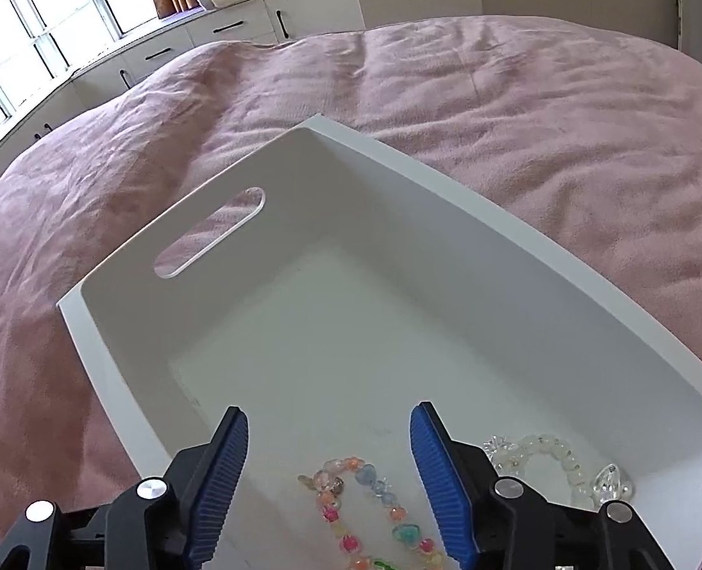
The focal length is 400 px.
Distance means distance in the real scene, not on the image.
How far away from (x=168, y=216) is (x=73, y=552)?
17.3 centimetres

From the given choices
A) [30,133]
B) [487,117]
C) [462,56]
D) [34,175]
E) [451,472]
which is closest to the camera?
[451,472]

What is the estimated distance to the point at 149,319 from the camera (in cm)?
21.5

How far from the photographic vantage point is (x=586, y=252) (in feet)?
0.853

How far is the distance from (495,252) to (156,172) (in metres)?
0.374

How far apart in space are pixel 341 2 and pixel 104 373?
1.571 meters

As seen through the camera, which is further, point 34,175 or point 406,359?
point 34,175

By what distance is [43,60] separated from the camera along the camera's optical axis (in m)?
1.730

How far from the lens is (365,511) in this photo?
0.609ft

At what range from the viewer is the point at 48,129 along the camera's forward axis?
1323 mm

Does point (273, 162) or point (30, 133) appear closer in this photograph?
point (273, 162)

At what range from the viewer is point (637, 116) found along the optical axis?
0.346m

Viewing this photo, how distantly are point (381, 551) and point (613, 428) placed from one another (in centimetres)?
14.1

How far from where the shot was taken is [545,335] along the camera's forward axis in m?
0.176

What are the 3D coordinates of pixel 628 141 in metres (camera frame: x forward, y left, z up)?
(0.323, -0.296, 0.158)

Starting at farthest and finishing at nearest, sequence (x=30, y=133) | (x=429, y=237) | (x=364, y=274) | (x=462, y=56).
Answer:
(x=30, y=133) > (x=462, y=56) > (x=364, y=274) > (x=429, y=237)

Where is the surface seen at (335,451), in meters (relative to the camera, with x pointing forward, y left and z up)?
(0.208, 0.008, -0.093)

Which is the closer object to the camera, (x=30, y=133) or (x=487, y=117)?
(x=487, y=117)

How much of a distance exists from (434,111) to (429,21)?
1.360 ft

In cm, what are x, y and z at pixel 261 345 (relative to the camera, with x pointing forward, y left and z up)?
(25.3, 5.9, -4.0)

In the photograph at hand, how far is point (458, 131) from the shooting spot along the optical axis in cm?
37.1

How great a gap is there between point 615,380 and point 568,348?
29mm

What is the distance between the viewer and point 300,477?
19.9cm
